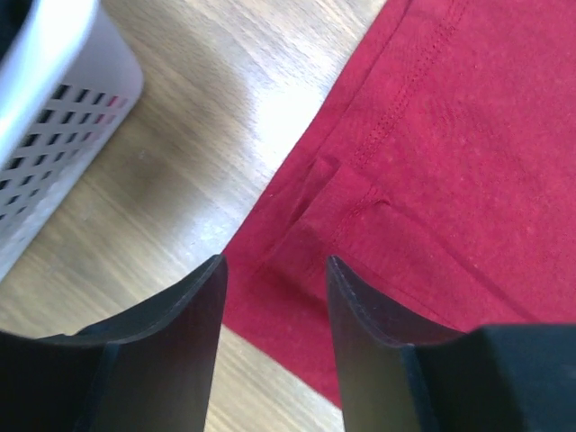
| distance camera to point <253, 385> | 202 mm |
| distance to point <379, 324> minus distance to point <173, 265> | -125 mm |
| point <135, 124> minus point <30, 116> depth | 103 mm |
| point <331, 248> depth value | 190 mm |
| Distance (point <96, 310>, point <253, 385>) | 104 mm |
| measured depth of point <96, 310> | 211 mm |
